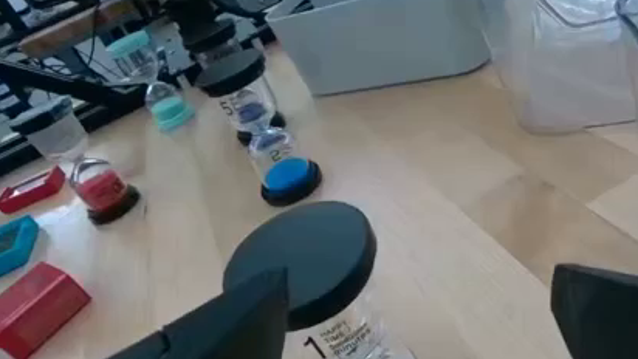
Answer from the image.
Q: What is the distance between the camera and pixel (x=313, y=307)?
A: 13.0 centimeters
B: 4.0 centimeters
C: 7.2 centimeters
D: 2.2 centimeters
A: A
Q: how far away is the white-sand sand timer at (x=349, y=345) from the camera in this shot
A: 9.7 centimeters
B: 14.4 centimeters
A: B
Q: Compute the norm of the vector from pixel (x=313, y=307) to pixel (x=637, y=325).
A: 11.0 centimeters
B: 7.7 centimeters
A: B
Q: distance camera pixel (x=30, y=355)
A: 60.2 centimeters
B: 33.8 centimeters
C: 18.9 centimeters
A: B
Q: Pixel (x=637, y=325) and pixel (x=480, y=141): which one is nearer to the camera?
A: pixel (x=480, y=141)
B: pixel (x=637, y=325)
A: B
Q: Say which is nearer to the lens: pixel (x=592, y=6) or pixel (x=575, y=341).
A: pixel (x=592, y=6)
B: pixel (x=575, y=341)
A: B
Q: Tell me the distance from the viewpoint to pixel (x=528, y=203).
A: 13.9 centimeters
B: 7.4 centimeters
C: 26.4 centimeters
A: C
